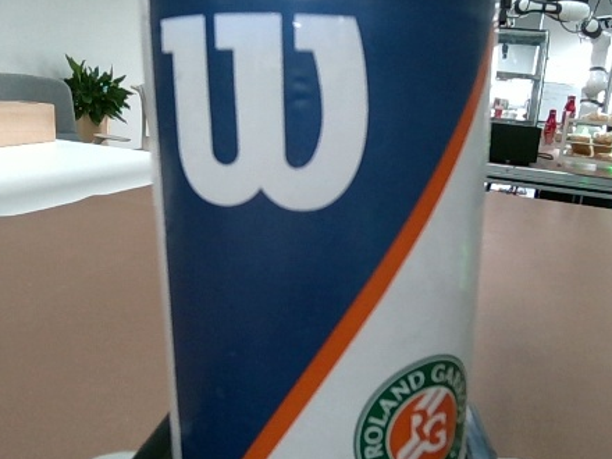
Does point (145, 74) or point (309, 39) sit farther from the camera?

point (145, 74)

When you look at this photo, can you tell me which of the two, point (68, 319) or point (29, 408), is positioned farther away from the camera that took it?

point (68, 319)

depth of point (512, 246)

about 70.7 centimetres

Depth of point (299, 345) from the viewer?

about 8.5 centimetres

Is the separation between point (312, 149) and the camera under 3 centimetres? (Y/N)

N

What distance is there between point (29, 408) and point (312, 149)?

about 29.8 centimetres

